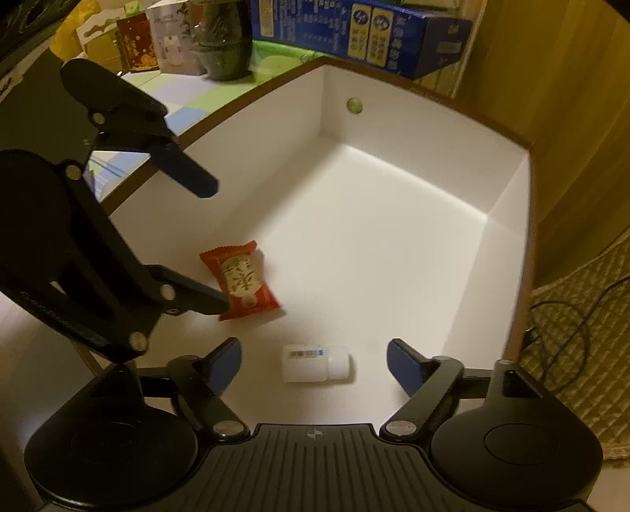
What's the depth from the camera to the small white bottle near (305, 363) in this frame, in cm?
Close to 20.0 centimetres.
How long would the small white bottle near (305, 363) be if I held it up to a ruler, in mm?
Maybe 48 millimetres.
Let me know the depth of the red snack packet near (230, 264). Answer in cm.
The depth is 23.4 centimetres.
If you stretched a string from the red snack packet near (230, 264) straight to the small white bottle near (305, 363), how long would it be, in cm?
About 10.0 centimetres, straight-line.
